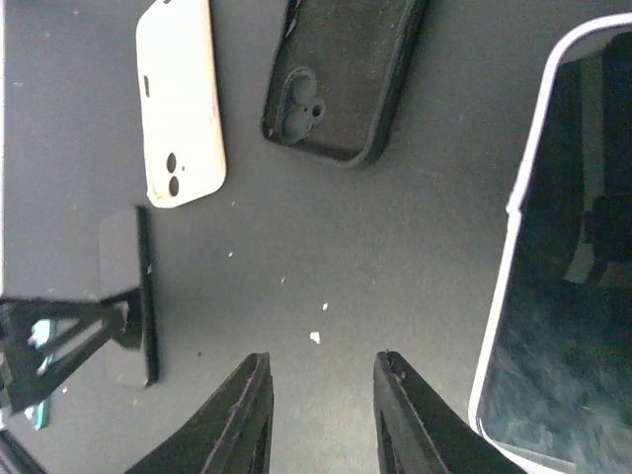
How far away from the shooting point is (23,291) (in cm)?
51.5

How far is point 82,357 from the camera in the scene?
0.898 ft

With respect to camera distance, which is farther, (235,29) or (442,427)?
(235,29)

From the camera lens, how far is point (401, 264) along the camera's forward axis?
173 millimetres

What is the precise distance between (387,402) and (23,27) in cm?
67.7

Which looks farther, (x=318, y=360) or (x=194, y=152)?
(x=194, y=152)

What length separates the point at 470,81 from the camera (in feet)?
0.51

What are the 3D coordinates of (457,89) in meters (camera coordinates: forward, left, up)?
(0.158, -0.060, 0.061)

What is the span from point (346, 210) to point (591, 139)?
103 mm

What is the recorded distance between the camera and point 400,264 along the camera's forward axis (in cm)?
17.4

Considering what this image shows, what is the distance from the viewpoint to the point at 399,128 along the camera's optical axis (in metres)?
0.17

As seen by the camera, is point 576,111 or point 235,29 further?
point 235,29

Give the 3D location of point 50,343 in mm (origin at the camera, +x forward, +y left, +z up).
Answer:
(312, 213, -85)

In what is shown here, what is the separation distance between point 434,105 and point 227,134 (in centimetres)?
13.7

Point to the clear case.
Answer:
[569, 325]

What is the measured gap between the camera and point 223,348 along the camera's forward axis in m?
0.25

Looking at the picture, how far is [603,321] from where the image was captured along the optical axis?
0.387 ft

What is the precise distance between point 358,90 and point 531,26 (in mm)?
72
